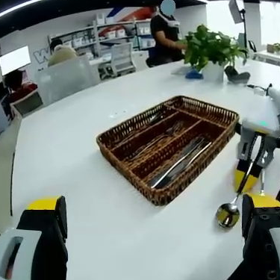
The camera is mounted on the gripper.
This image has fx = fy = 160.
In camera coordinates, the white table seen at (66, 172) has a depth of 16 in.
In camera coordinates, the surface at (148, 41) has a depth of 174 in.
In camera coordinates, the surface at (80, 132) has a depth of 22 in.
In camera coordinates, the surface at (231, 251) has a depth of 7 in.
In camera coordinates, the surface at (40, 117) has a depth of 32 in.
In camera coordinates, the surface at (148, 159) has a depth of 13 in.
